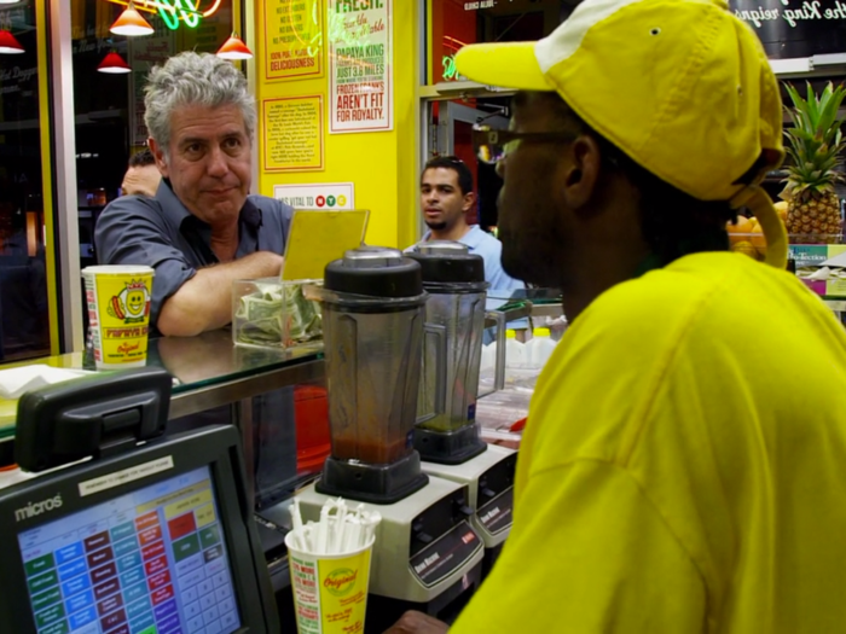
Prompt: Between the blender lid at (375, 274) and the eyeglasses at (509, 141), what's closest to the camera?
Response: The nearer one is the eyeglasses.

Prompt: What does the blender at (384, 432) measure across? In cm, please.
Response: I'd say 23 centimetres.

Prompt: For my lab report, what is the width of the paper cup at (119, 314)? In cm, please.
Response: The paper cup at (119, 314): about 8 centimetres.

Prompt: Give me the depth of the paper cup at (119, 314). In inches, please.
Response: It's about 68 inches away.

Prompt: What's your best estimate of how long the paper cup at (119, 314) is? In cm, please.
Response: 14 centimetres or so.

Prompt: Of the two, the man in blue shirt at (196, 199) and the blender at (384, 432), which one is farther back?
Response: The more distant is the man in blue shirt.

